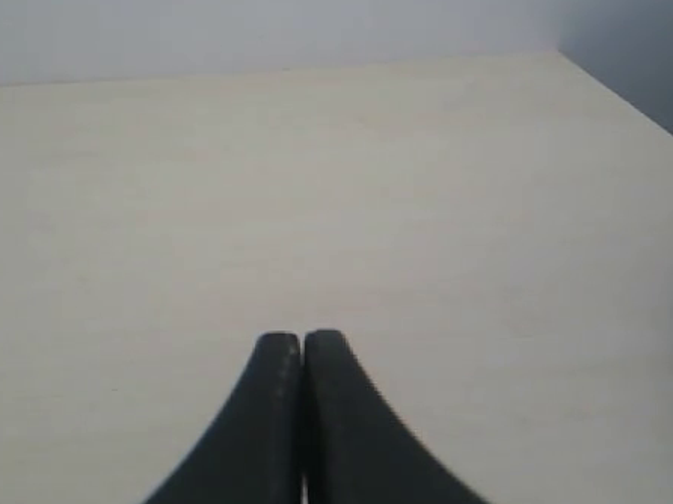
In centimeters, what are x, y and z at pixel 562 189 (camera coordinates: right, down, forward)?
(16.3, -4.6, 55.0)

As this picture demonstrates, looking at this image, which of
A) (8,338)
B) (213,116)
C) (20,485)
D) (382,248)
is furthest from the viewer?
(213,116)

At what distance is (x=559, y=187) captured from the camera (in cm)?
55.1

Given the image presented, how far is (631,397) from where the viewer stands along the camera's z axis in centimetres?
39.1

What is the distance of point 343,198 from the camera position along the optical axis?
522mm

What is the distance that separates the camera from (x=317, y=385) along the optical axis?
3.90 inches

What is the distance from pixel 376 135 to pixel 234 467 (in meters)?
0.538

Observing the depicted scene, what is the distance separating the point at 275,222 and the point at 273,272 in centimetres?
5.3

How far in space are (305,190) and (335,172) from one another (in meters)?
0.036

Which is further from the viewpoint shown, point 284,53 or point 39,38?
point 284,53

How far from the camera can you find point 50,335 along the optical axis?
397 mm

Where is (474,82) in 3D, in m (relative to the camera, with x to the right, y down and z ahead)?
(0.131, -0.161, 0.703)

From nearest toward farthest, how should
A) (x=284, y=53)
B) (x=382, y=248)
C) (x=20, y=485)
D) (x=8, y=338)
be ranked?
(x=20, y=485), (x=8, y=338), (x=382, y=248), (x=284, y=53)

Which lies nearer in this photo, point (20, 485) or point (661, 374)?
point (20, 485)

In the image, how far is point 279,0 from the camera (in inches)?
25.98

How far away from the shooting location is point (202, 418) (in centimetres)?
36.0

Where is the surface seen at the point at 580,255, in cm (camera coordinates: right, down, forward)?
(15.3, 0.1, 48.5)

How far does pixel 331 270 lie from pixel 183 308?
0.092m

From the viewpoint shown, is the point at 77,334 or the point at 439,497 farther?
the point at 77,334

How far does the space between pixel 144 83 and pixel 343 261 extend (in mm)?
314

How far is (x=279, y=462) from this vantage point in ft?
0.269

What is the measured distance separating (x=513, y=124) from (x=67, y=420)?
1.428 feet

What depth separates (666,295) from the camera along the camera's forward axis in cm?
45.8
